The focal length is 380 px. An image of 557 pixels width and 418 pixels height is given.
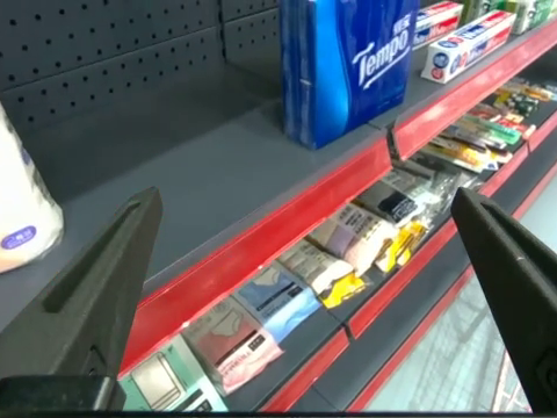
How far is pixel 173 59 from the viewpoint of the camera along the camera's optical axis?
556 millimetres

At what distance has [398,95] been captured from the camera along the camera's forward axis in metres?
0.46

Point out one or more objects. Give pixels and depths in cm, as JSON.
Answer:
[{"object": "blue-and-white tissue pack", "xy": [349, 64], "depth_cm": 36.6}]

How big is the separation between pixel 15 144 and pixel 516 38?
72.9 cm

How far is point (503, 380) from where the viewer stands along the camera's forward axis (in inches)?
45.29

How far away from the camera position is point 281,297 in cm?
72.7

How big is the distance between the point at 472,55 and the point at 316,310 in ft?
1.67

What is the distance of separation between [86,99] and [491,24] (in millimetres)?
589

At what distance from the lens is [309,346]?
705 mm

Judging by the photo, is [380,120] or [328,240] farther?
[328,240]

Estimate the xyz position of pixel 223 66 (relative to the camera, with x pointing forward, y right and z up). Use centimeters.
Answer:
(60.2, -8.6, 22.2)

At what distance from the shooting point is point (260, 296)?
2.400ft

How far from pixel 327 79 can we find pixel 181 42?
11.54 inches

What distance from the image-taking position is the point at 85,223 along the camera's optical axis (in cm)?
34.6

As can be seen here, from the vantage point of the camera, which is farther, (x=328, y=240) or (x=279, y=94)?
(x=328, y=240)

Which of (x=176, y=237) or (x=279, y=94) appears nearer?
(x=176, y=237)

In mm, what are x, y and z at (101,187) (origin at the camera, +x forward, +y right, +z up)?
(382, -176, 21)

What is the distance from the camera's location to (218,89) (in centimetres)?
53.8
